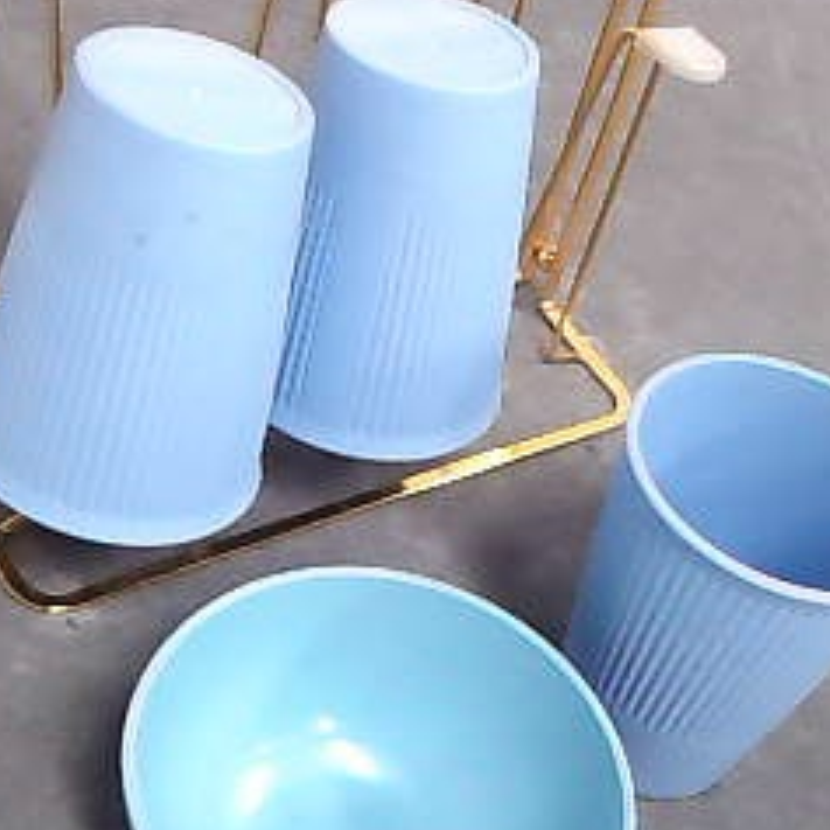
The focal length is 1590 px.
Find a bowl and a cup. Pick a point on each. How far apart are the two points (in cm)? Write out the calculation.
Bowl: pixel (337, 726), depth ~ 41.1 cm
Cup: pixel (772, 520), depth ~ 44.2 cm
Offset across the image ~ 13.1 cm
Depth offset = 44.2 - 41.1 = 3.1 cm
Distance = sqrt(offset across the image**2 + depth offset**2) = sqrt(13.1**2 + 3.1**2) = 13.5 cm
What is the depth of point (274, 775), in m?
0.404
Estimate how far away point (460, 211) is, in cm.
40.5
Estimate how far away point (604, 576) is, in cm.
40.4
